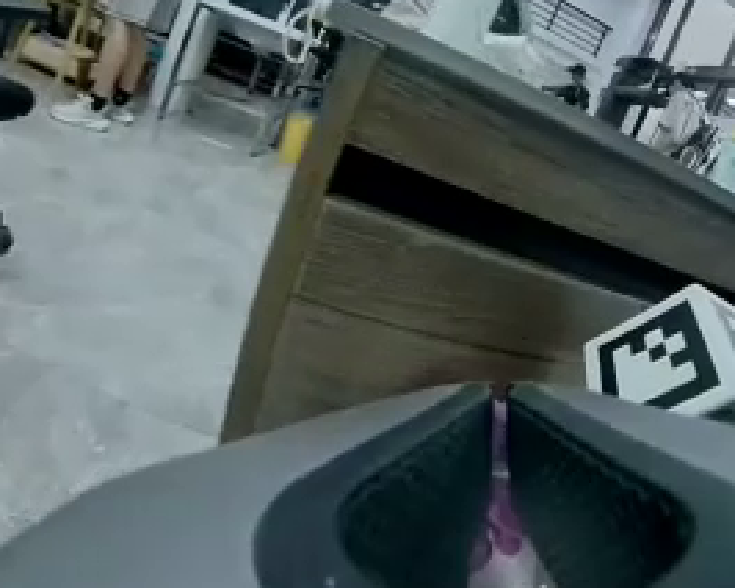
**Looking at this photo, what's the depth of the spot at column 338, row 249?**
23.1 centimetres.

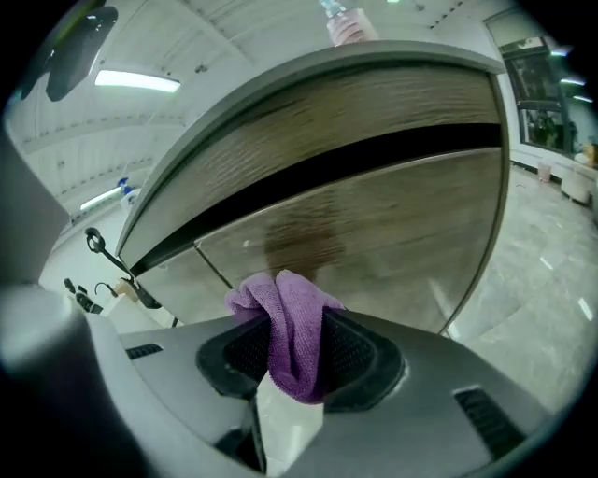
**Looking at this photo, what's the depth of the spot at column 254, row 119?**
7.8 centimetres.

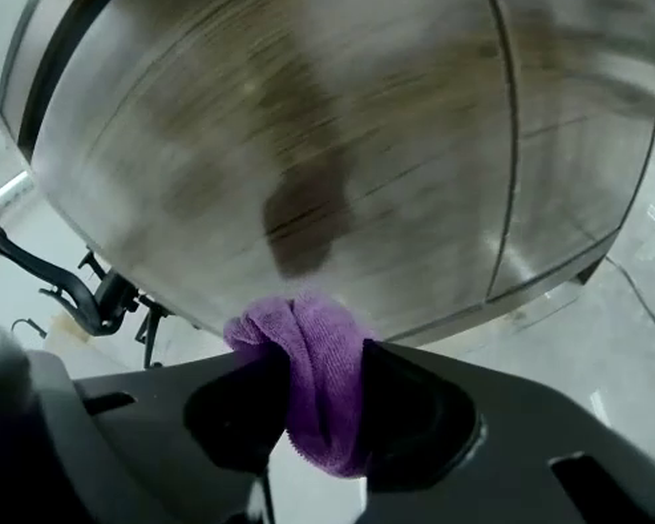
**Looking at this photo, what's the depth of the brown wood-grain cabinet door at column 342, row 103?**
8.4 centimetres.

